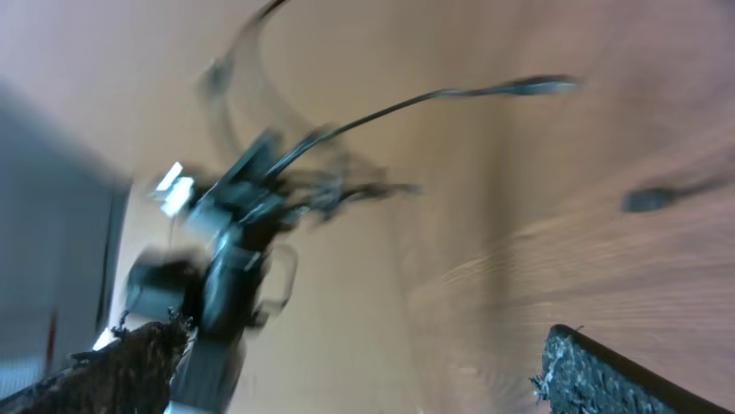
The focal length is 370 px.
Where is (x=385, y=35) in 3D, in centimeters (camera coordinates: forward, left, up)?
(62.1, -3.5, 28.3)

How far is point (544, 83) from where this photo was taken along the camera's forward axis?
1.090 ft

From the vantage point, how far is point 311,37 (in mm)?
602

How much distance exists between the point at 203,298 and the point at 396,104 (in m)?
0.584

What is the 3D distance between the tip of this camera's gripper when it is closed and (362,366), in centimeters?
98.3

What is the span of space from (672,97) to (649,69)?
0.081 feet

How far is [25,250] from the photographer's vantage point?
9.800 ft

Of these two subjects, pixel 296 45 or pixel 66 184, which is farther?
pixel 66 184

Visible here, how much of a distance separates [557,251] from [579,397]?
0.300 meters

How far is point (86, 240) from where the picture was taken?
10.454 ft

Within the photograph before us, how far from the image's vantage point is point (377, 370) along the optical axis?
99.4 centimetres

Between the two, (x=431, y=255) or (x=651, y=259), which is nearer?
(x=651, y=259)

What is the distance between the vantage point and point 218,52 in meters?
0.598

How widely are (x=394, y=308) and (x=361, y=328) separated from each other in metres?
0.109

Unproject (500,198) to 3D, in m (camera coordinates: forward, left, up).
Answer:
(0.444, -0.161, 0.008)

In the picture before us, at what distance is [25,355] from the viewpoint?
8.922ft

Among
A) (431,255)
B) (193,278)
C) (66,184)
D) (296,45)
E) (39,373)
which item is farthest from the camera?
(66,184)

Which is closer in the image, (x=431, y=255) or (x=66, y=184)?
(x=431, y=255)

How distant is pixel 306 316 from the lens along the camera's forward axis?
3.388ft

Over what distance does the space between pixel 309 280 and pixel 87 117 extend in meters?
0.645

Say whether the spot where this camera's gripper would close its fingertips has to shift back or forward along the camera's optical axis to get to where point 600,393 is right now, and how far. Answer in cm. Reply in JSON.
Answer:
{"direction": "back", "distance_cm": 2.1}

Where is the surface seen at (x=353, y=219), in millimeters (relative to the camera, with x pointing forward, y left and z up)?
(1150, 35, -43)

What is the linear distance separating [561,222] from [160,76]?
64.3cm

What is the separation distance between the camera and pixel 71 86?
0.618 metres

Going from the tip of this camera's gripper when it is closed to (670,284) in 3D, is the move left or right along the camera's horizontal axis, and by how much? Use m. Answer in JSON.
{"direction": "right", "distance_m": 0.199}

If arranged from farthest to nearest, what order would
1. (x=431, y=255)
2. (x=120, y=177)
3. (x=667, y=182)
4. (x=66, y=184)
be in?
(x=66, y=184) > (x=120, y=177) > (x=431, y=255) > (x=667, y=182)

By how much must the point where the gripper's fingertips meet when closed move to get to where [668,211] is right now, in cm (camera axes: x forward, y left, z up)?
(13.9, -19.3, 3.1)
